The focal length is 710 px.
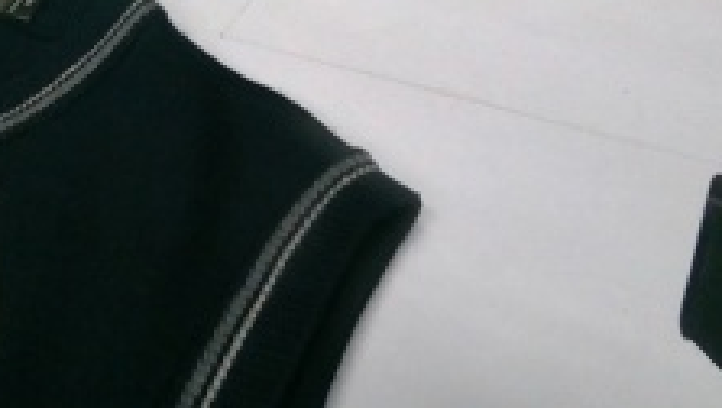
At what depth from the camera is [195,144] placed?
8.33 inches

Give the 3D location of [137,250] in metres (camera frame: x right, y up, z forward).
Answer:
(-0.061, -0.013, 0.187)

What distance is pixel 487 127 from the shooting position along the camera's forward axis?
23.5 centimetres

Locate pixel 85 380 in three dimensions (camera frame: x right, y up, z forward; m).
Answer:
(-0.066, -0.042, 0.163)

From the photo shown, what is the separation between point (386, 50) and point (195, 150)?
0.086 metres

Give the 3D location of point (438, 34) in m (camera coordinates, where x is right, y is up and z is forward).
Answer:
(0.028, 0.064, 0.266)

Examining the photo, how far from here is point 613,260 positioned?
0.204m

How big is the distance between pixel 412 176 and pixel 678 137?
0.089m

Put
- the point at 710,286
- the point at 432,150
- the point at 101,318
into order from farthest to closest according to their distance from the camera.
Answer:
the point at 432,150 > the point at 101,318 > the point at 710,286

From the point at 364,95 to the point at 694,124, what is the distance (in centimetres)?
10.8

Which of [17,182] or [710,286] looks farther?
[17,182]

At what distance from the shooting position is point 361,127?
23.1cm

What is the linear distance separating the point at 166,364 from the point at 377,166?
0.085 meters

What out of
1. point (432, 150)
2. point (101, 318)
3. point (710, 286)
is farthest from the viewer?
point (432, 150)

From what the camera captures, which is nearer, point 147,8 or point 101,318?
point 101,318

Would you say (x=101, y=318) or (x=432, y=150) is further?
(x=432, y=150)

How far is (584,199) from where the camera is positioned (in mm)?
218

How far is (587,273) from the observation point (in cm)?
20.0

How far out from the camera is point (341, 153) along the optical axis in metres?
0.213

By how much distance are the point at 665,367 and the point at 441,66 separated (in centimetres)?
12.3

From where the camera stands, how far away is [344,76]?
0.248m

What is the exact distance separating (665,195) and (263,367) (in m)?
0.132

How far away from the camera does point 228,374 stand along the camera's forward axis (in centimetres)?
16.8
